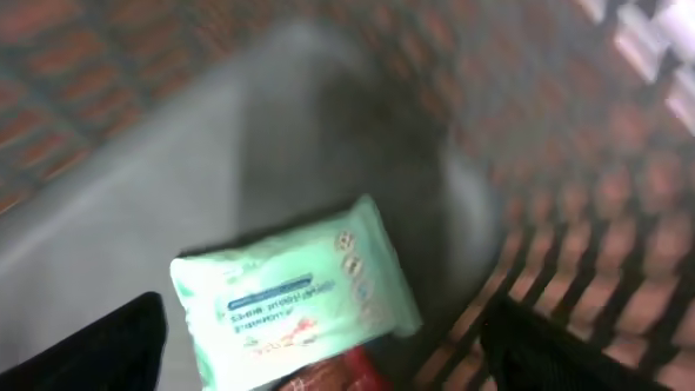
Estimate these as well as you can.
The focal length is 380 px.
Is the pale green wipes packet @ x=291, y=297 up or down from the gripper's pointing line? down
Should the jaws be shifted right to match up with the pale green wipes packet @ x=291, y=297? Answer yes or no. no
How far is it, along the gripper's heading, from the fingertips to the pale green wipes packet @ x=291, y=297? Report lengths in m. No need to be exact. 0.09
